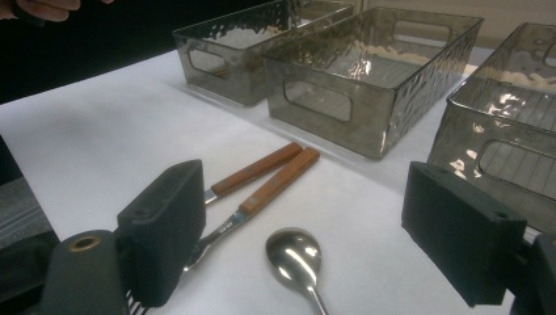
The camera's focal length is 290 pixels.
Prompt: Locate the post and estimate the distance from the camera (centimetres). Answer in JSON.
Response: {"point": null, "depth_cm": null}

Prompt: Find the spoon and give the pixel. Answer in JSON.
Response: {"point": [295, 257]}

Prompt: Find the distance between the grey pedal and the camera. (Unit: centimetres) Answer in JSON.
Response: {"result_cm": null}

